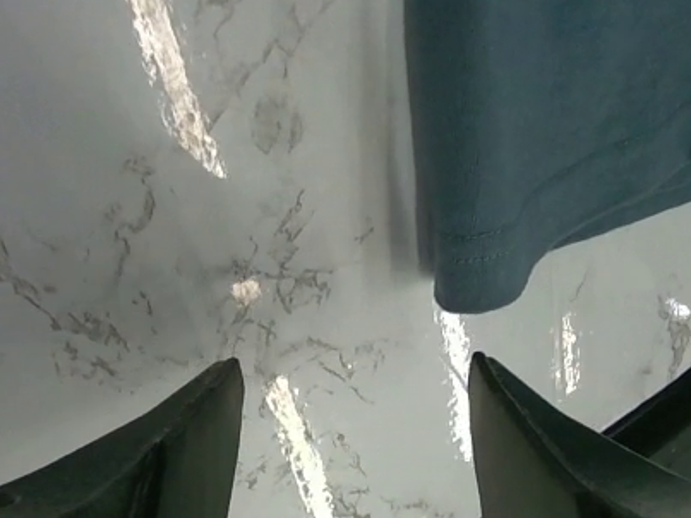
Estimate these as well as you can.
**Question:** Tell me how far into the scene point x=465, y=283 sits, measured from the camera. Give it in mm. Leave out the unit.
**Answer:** 166

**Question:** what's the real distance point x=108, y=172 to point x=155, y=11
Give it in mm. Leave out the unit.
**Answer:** 32

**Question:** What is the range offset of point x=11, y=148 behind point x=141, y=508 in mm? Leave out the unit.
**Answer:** 43

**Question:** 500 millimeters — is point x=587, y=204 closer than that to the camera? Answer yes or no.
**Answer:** yes

